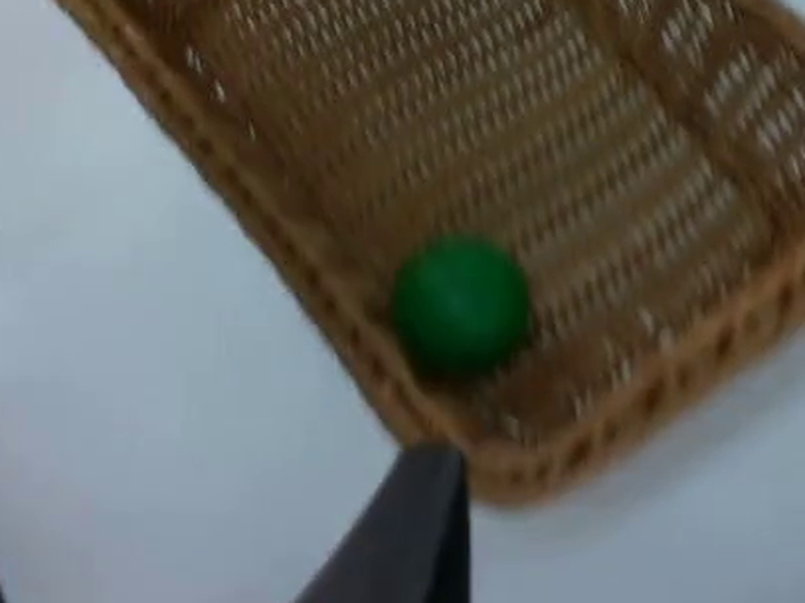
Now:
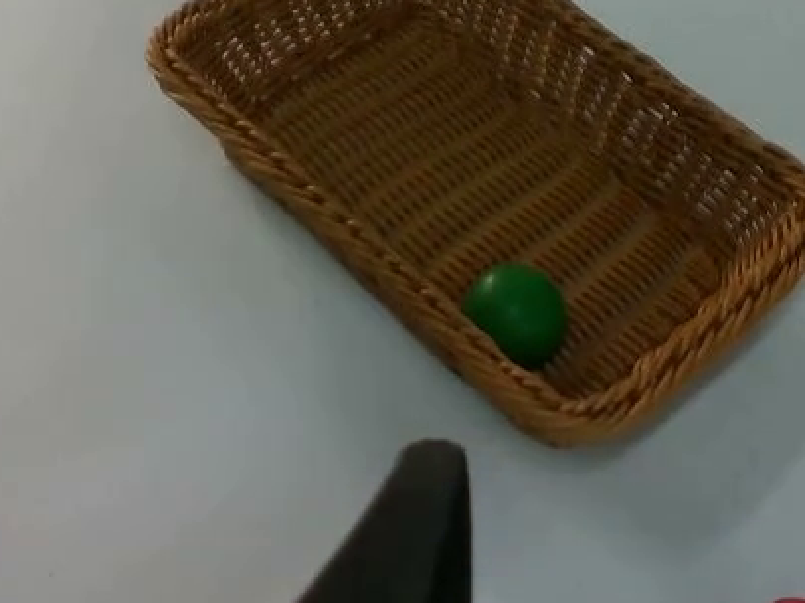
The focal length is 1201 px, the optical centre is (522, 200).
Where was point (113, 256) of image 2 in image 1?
hidden
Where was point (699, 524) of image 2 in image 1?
out of view
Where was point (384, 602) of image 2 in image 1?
on the gripper
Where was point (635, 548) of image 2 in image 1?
out of view
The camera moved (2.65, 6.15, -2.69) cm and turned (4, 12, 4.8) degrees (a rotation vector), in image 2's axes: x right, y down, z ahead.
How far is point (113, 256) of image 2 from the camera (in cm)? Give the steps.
In image 1: hidden, so can't triangulate
Depth by eye ≈ 55.2 cm
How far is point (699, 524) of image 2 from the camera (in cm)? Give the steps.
In image 1: out of view, so can't triangulate
Depth by eye ≈ 49.1 cm
